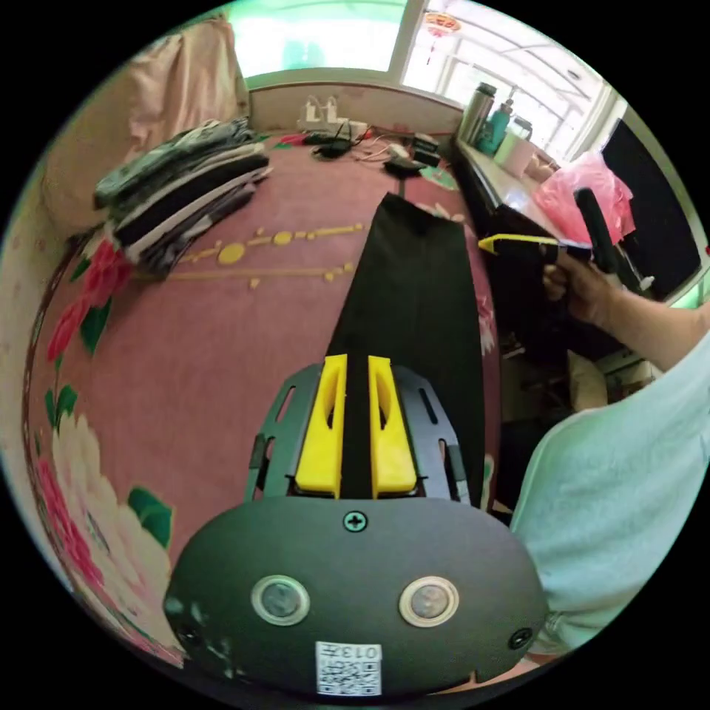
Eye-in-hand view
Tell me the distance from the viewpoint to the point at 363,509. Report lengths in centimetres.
4.2 cm
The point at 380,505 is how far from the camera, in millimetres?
43 mm
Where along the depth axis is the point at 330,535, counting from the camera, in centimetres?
3.7 cm
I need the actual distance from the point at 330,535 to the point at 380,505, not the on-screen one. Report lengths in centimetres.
1.4 cm
